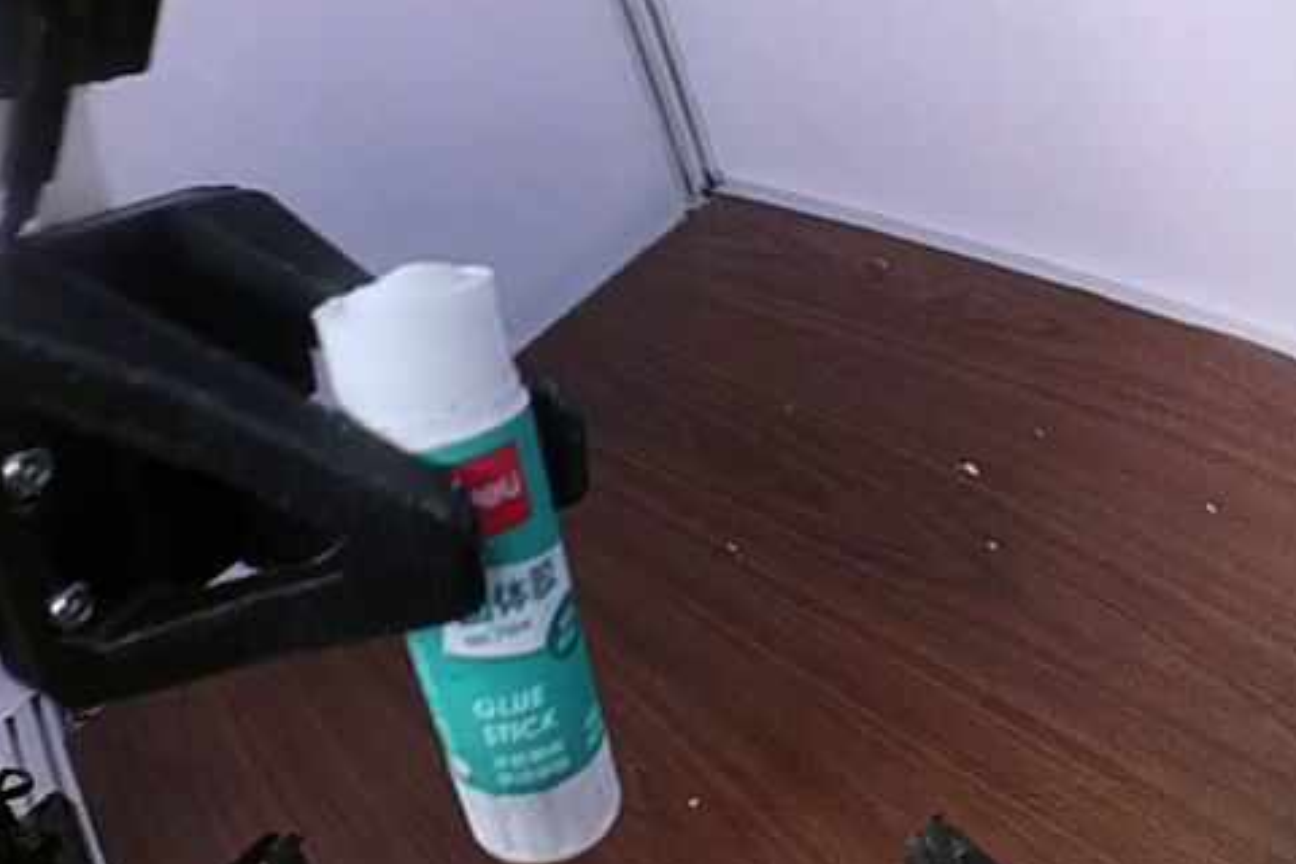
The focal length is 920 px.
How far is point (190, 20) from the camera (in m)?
0.526
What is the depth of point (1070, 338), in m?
0.529
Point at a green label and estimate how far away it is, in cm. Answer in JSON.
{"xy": [506, 673], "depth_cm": 11.0}
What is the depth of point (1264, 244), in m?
0.446
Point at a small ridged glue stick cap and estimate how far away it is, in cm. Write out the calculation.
Location: (414, 344)
Edges: (328, 379), (503, 335)
Apparent size = sqrt((503 - 328)^2 + (379 - 335)^2) = 180 px
Actual size: about 2.1 cm
Distance from the camera = focal length * actual size / apparent size = 920 * 2.1 / 180 = 10.7 cm
